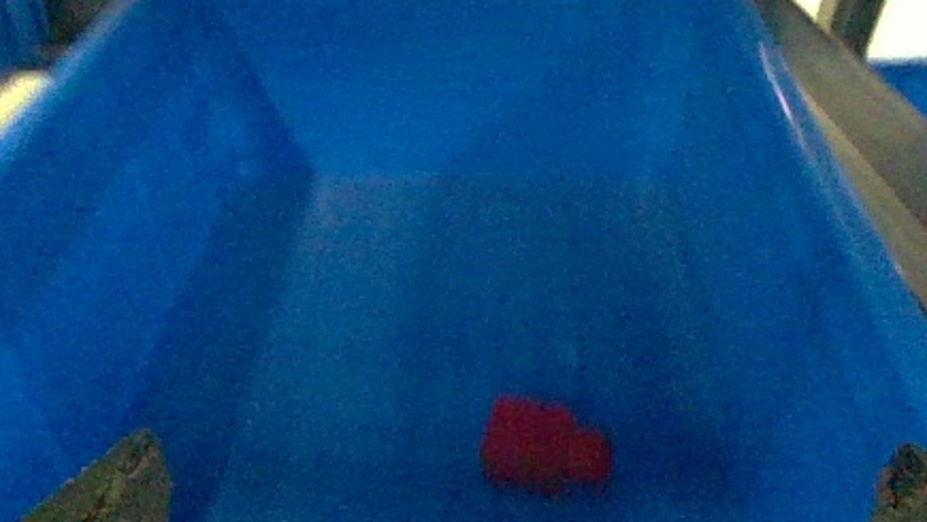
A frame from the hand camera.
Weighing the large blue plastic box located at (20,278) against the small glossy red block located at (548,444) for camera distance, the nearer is the large blue plastic box.
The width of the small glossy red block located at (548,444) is 42 millimetres.
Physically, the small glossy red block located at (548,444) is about 60 millimetres in length.
